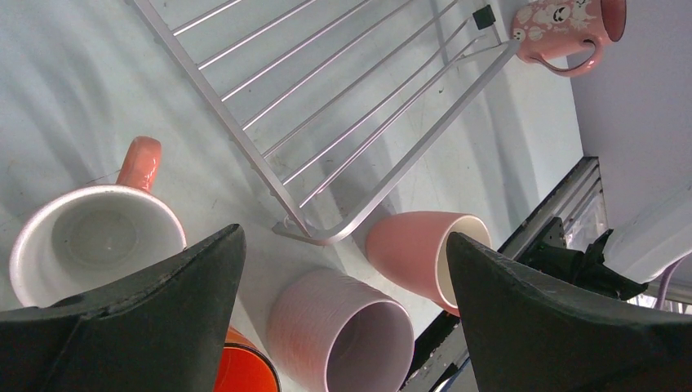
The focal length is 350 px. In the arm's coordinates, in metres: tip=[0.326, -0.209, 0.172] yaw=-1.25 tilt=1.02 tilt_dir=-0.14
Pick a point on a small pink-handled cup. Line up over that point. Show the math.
Small pink-handled cup: pixel (104, 232)
Going straight down, the gripper lands at: (226, 217)
Offset right in the picture ≈ -0.082 m
Offset up in the picture ≈ -0.005 m
Picture right, in the arm's axes = (cos(yaw), sin(yaw)) = (cos(-1.25), sin(-1.25)) = (0.315, -0.949)
Picture up, in the arm's axes = (-sin(yaw), cos(yaw)) = (0.949, 0.315)
Move = offset right · picture right + offset up · picture up = -0.082 · (0.315, -0.949) + (-0.005) · (0.949, 0.315) = (-0.031, 0.076) m
New position = tip + move = (0.326, -0.209) + (-0.031, 0.076) = (0.295, -0.133) m
Length of the move = √((-0.031)² + 0.076²) = 0.082 m
Already lined up (within 0.02 m)? 0.082 ≥ 0.02, so no
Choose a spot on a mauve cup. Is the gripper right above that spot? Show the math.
Mauve cup: pixel (354, 350)
Going straight down, the gripper lands at: (226, 217)
Offset right in the picture ≈ 0.116 m
Offset up in the picture ≈ -0.133 m
Picture right, in the arm's axes = (cos(yaw), sin(yaw)) = (cos(-1.25), sin(-1.25)) = (0.315, -0.949)
Picture up, in the arm's axes = (-sin(yaw), cos(yaw)) = (0.949, 0.315)
Move = offset right · picture right + offset up · picture up = 0.116 · (0.315, -0.949) + (-0.133) · (0.949, 0.315) = (-0.090, -0.152) m
New position = tip + move = (0.326, -0.209) + (-0.090, -0.152) = (0.236, -0.361) m
Length of the move = √((-0.090)² + (-0.152)²) = 0.177 m
Lined up (within 0.02 m)? 0.177 ≥ 0.02, so no
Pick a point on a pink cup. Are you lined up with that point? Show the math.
Pink cup: pixel (407, 237)
Going straight down, the gripper lands at: (226, 217)
Offset right in the picture ≈ 0.143 m
Offset up in the picture ≈ -0.021 m
Picture right, in the arm's axes = (cos(yaw), sin(yaw)) = (cos(-1.25), sin(-1.25)) = (0.315, -0.949)
Picture up, in the arm's axes = (-sin(yaw), cos(yaw)) = (0.949, 0.315)
Move = offset right · picture right + offset up · picture up = 0.143 · (0.315, -0.949) + (-0.021) · (0.949, 0.315) = (0.025, -0.142) m
New position = tip + move = (0.326, -0.209) + (0.025, -0.142) = (0.351, -0.351) m
Length of the move = √(0.025² + (-0.142)²) = 0.144 m
Lined up (within 0.02 m)? 0.144 ≥ 0.02, so no
